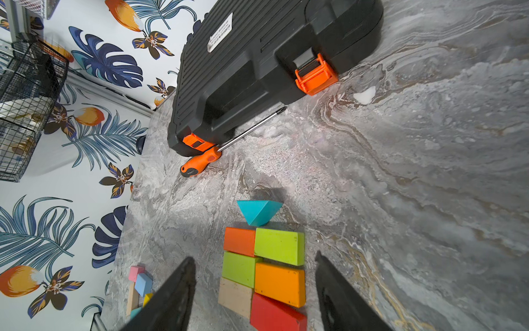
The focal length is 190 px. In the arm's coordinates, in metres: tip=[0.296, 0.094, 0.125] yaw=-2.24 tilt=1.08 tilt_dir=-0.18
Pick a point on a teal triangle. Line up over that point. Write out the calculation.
Teal triangle: at (258, 211)
Going straight down, the gripper lands at: (339, 261)
Offset right in the image: about -0.076 m
Offset up in the image: about 0.047 m
Image right, in the arm's axes = (cos(yaw), sin(yaw)) = (cos(-2.24), sin(-2.24)) = (-0.620, -0.784)
Image up, in the arm's axes = (-sin(yaw), cos(yaw)) = (0.784, -0.620)
Move = offset right * image right + offset up * image up = -0.076 * (-0.620, -0.784) + 0.047 * (0.784, -0.620) = (0.084, 0.030) m
Target = tip + move = (0.296, 0.094) + (0.084, 0.030) = (0.380, 0.124) m
Distance to move = sqrt(0.084^2 + 0.030^2) = 0.089 m
Lined up to begin with (within 0.02 m)? 0.089 >= 0.02, so no
